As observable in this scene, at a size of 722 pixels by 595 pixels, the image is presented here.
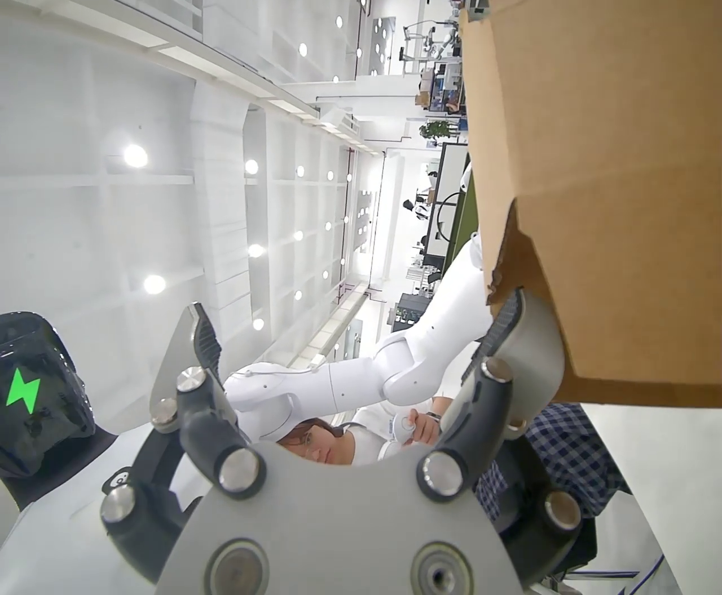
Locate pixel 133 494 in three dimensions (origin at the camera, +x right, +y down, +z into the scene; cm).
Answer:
(-5.5, 5.3, 6.1)

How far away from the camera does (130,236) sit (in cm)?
334.4

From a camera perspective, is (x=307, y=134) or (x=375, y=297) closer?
(x=307, y=134)

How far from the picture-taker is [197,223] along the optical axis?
409.2 centimetres

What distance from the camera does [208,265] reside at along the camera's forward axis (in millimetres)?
4249

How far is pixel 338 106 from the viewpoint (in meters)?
4.779

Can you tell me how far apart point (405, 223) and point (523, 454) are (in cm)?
656.4

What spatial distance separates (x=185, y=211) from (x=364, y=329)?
14.433 feet

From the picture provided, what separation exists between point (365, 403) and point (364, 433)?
0.328 meters

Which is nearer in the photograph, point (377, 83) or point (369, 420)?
point (369, 420)

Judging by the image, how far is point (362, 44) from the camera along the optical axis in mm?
5337

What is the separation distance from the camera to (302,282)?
601.7cm

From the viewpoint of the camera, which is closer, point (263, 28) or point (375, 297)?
point (263, 28)

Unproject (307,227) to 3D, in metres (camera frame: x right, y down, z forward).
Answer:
(-1.037, -1.273, 6.028)

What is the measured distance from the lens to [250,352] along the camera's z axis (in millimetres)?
4925

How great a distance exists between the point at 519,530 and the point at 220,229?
4859mm

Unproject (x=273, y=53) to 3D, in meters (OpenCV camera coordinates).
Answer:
(-1.313, -3.854, 4.265)

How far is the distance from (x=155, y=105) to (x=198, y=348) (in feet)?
15.959

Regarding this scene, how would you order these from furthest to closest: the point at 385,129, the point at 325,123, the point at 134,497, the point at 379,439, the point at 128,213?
1. the point at 385,129
2. the point at 325,123
3. the point at 128,213
4. the point at 379,439
5. the point at 134,497

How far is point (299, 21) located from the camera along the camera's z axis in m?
4.470

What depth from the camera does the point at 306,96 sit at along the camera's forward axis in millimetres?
4793

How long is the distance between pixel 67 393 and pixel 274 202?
5.128 metres

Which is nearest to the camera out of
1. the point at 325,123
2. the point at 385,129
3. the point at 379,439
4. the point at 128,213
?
the point at 379,439
